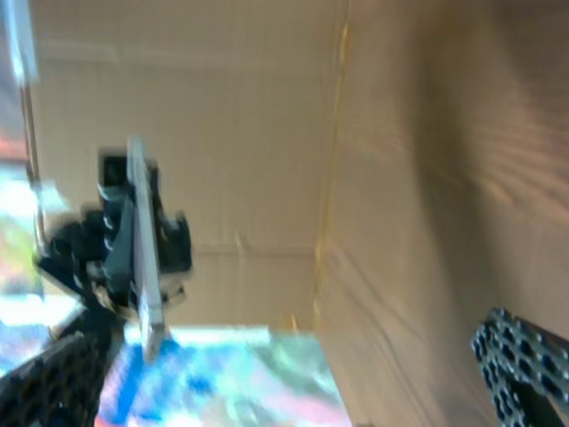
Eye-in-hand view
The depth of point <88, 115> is 27.7 in.
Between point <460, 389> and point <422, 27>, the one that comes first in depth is point <460, 389>.
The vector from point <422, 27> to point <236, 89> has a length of 14.8 in.
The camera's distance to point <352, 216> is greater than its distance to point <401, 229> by 7.2 in.
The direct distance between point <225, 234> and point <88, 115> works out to 13.9 in.
